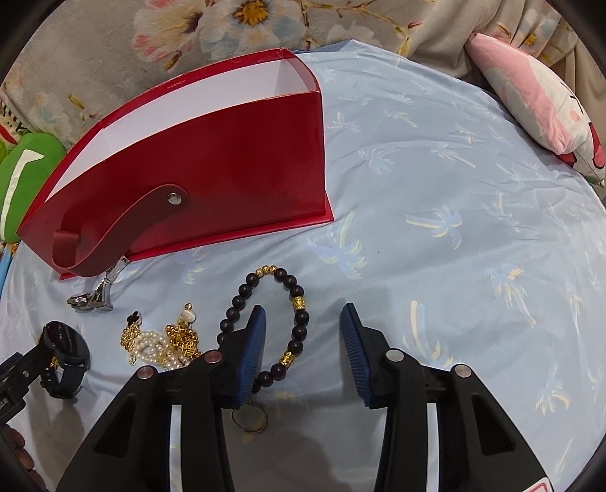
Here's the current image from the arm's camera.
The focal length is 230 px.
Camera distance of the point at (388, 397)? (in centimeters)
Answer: Around 6.0 cm.
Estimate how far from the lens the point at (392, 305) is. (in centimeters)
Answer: Around 12.5 cm.
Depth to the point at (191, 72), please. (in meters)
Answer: Around 0.222 m.
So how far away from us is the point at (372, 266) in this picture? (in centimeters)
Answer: Around 14.1 cm.
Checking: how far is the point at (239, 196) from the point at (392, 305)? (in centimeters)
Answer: Around 11.2 cm.
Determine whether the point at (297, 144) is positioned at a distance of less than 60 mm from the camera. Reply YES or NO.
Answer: NO.
